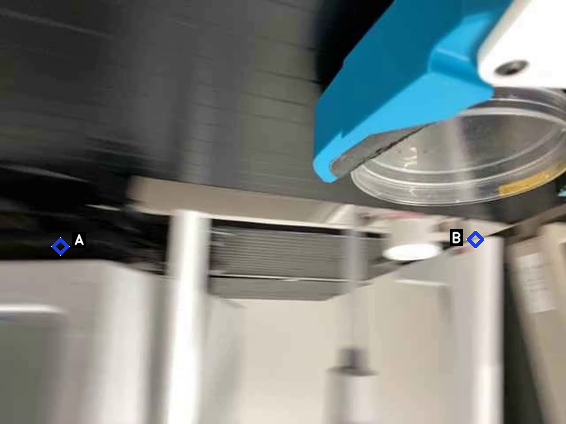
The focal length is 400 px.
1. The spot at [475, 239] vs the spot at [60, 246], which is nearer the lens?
The spot at [60, 246] is closer to the camera.
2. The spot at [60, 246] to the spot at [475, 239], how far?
I'd say 36.8 centimetres.
